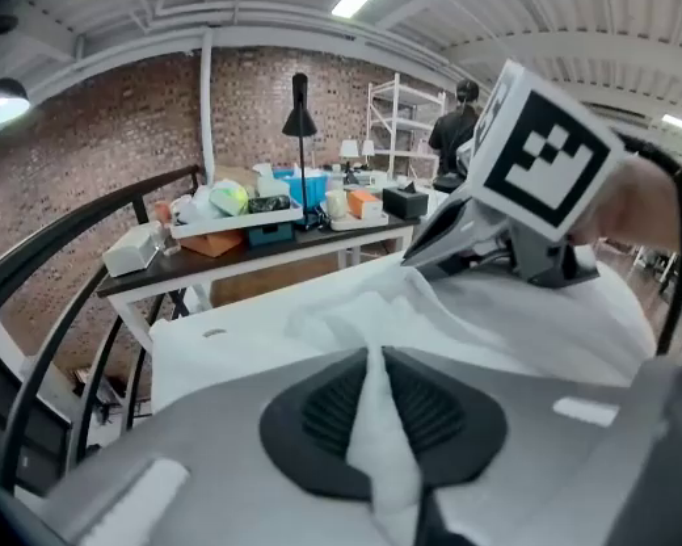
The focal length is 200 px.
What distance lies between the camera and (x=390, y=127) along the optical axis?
84.73 inches

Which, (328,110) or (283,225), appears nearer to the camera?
(283,225)

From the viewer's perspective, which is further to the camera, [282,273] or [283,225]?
[282,273]

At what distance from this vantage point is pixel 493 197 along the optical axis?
0.080 metres

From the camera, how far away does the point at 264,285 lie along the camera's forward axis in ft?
5.523

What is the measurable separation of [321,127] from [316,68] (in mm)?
809

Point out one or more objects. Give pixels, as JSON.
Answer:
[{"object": "pillowcase", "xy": [497, 327]}]

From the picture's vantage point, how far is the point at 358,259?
163.7 cm

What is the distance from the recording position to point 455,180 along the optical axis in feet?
3.904

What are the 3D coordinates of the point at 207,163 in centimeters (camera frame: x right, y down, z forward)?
(-154.5, -118.2, 187.8)

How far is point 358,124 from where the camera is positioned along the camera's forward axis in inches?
94.53

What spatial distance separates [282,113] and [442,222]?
2.769 meters

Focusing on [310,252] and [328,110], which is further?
[328,110]

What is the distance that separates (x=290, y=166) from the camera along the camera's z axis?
2.387 metres

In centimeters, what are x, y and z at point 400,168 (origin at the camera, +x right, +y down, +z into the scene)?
(97.9, -176.3, 296.8)

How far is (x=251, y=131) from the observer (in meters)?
1.987

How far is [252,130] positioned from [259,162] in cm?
39.5

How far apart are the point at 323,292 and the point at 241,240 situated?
38.1 cm
